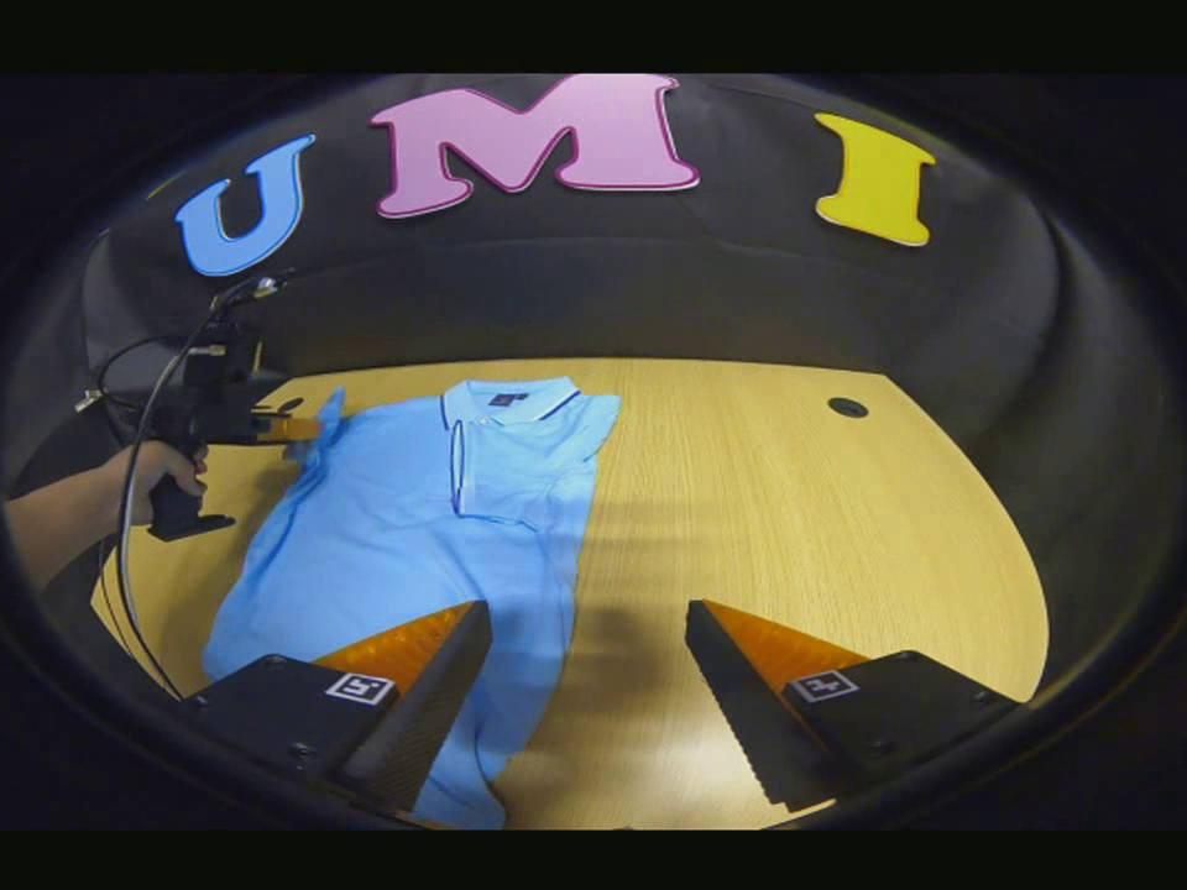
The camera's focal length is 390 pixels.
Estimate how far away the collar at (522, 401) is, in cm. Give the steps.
Physical span ≈ 17.0 cm
Edge pixels: (440, 405), (569, 400)
Span in the image = √((569 − 440)² + (405 − 400)²) = 129 px
Distance = focal length × physical span / span in the image = 390 × 17.0 / 129 = 51.4 cm
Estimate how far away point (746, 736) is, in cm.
7.5
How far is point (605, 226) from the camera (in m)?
0.439
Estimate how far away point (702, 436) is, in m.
0.437
